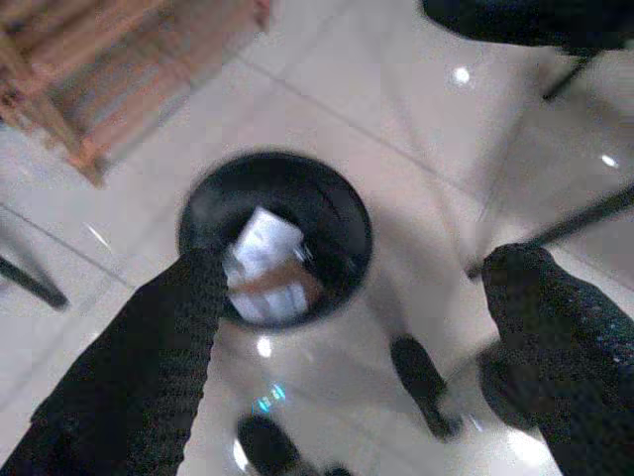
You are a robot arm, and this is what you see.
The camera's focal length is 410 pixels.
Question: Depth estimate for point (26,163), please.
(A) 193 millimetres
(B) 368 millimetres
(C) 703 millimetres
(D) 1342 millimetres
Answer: C

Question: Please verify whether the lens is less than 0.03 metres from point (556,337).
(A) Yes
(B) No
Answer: B

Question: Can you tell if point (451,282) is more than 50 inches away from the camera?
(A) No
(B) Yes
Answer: A

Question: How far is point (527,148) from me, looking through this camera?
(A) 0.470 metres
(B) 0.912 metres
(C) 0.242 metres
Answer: B

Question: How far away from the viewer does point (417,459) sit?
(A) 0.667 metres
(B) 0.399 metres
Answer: A

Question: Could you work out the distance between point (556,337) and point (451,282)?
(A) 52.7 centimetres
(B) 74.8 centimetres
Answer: B

